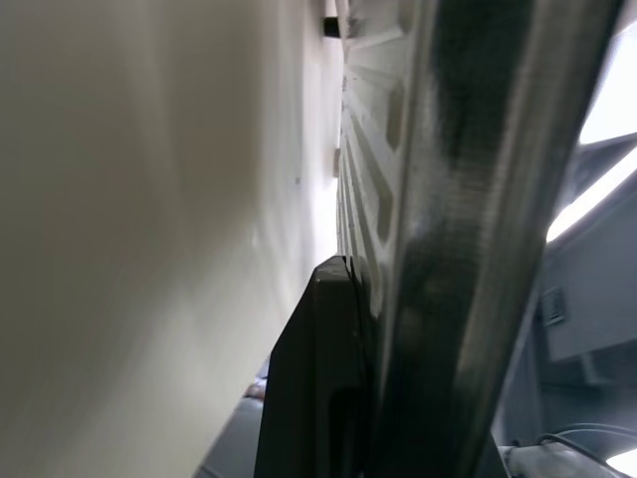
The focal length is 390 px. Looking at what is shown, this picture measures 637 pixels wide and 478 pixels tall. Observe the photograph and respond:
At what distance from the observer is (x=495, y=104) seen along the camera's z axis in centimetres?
4.4

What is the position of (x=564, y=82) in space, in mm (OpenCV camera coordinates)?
(27, -18, 43)

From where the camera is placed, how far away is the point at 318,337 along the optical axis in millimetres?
64

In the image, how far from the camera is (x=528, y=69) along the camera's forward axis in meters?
0.043

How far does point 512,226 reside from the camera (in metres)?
0.049

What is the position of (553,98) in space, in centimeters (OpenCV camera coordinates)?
(2.6, -1.6, 4.3)

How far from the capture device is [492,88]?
44 millimetres

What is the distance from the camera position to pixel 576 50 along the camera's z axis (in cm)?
4.1

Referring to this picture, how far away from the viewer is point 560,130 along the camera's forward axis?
4.4 cm

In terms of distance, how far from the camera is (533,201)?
0.047 metres

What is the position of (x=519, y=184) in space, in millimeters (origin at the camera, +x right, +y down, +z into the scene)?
(24, -7, 47)

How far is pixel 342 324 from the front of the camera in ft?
0.214
